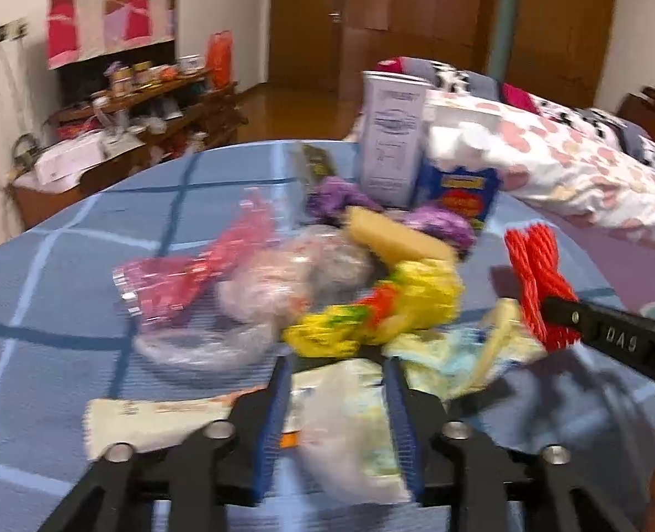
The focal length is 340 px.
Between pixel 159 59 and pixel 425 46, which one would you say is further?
pixel 425 46

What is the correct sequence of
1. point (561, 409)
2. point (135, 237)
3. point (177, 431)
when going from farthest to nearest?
1. point (135, 237)
2. point (561, 409)
3. point (177, 431)

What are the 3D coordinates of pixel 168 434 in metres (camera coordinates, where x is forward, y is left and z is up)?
(0.132, 0.075, -0.078)

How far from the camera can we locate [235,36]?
2.630m

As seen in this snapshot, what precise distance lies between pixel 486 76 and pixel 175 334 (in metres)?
1.807

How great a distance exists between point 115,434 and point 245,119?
2.522m

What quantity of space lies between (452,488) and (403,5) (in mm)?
3434

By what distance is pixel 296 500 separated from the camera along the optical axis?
13.2cm

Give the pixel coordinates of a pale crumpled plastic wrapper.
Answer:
(342, 434)

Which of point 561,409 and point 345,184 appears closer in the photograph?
point 561,409

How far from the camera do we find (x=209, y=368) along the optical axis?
182mm

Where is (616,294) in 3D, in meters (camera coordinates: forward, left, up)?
(0.240, -0.278, -0.024)

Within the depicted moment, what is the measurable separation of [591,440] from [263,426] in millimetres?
198

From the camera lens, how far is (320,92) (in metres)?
3.506

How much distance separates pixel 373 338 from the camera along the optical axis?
193mm

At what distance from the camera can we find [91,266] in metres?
0.227

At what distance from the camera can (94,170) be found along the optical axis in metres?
0.903

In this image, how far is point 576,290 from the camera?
243 millimetres
